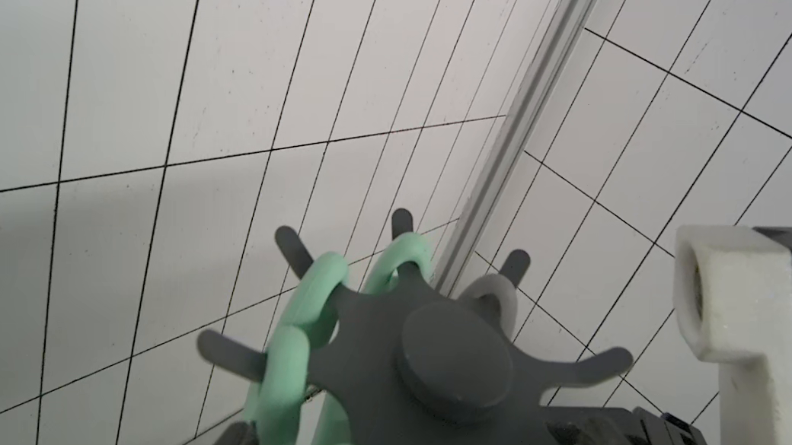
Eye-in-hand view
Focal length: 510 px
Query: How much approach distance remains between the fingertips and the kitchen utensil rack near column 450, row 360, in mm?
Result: approx. 24 millimeters
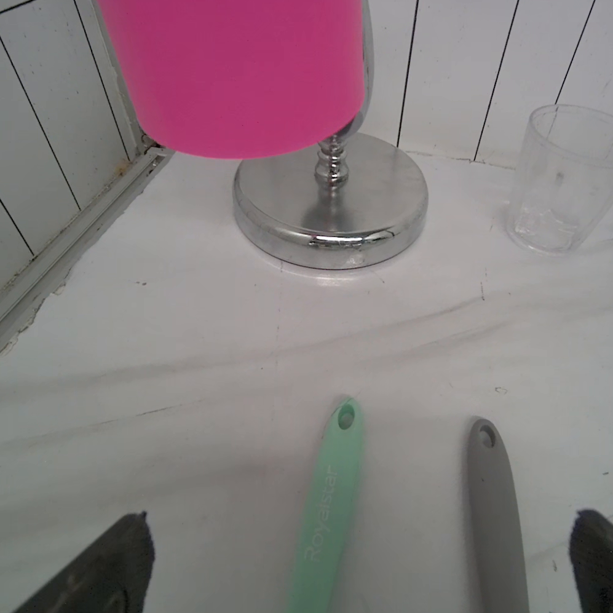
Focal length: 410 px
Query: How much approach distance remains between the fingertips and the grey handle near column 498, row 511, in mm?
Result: approx. 53 millimeters
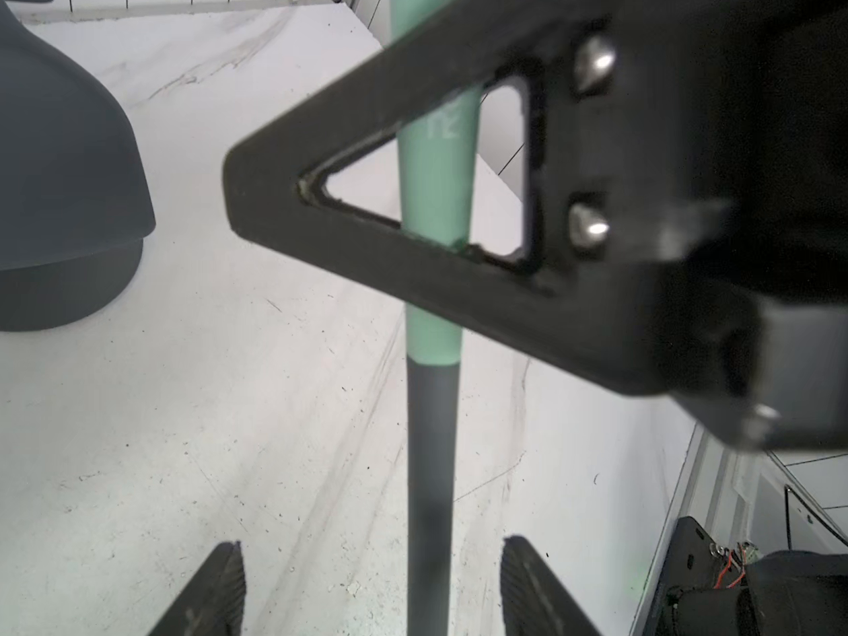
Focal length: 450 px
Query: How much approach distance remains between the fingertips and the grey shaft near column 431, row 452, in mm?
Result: approx. 10 millimeters
